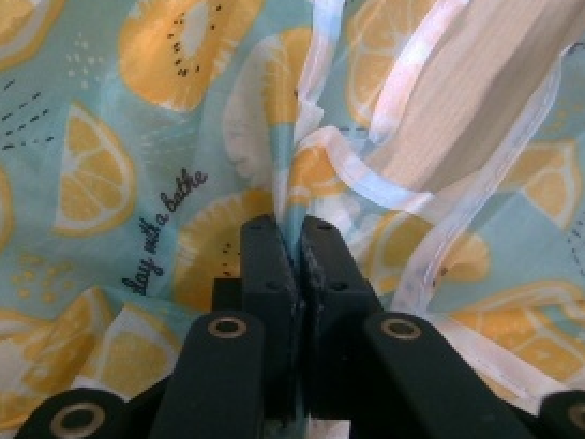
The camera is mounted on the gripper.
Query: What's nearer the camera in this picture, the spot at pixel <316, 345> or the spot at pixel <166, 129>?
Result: spot at pixel <316, 345>
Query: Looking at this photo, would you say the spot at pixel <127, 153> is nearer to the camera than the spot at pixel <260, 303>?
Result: no
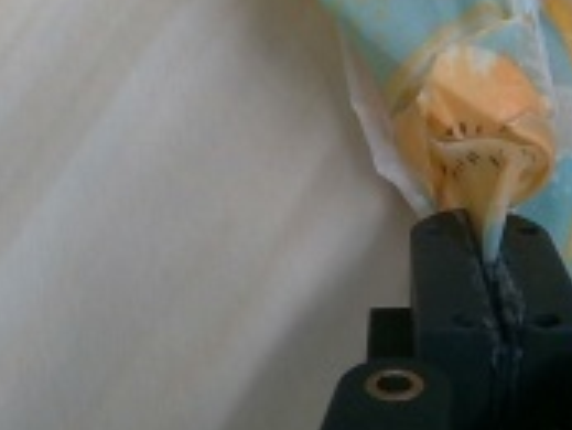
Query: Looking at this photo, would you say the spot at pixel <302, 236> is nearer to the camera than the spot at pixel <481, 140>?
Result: no
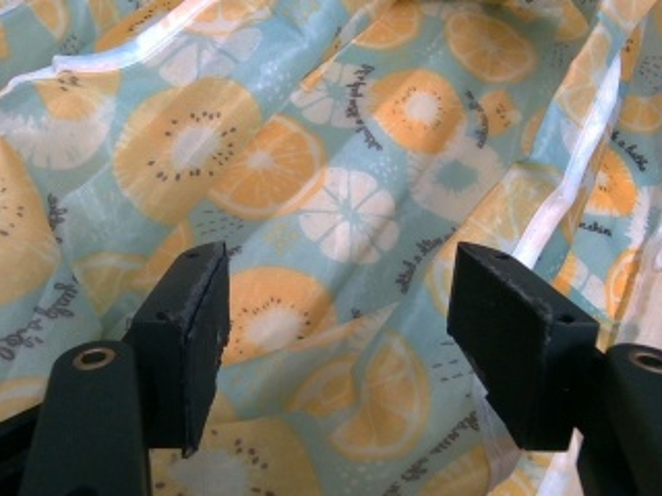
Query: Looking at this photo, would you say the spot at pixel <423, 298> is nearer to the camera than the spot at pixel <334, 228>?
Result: yes
